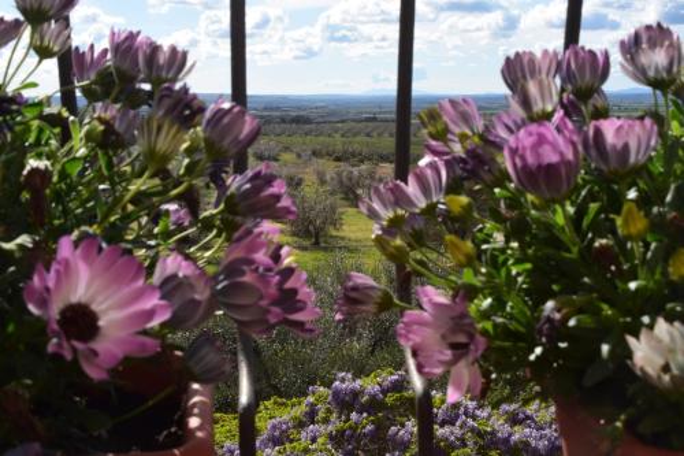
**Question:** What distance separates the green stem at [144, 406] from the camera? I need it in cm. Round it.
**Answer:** 65 centimetres.

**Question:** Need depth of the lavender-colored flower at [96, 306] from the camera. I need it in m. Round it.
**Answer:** 0.60 metres.

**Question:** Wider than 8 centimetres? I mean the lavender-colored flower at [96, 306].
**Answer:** No.

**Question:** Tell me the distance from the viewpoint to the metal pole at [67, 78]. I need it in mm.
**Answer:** 936 millimetres.

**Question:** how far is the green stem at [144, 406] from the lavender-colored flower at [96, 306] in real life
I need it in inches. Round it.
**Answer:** 3 inches.

